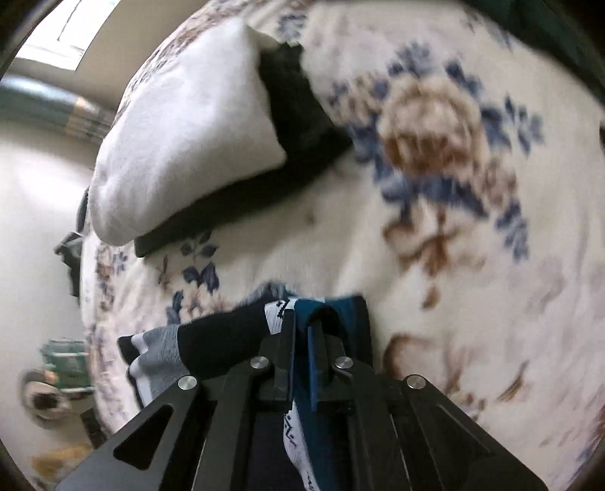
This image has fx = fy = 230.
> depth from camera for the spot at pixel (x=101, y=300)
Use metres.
Roughly 0.389 m.
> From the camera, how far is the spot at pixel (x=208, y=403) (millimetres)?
64 mm from the camera.
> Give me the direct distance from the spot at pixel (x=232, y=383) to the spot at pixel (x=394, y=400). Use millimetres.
Best guess: 54 mm.
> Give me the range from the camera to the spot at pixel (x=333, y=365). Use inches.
Close to 3.0 in.
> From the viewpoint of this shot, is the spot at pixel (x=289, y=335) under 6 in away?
Yes.
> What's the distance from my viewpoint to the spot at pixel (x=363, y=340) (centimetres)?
Depth: 12.0 cm.
